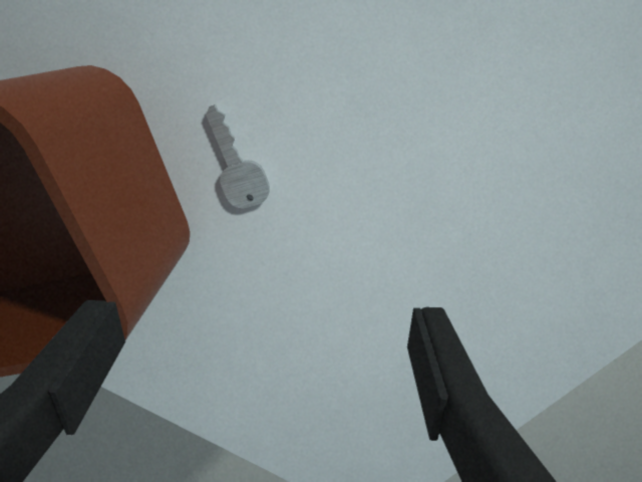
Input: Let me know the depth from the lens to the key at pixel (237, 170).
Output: It's about 22.5cm away.
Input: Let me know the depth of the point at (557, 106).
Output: It's about 20.9cm away.
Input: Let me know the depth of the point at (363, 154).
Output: It's about 22.3cm away.
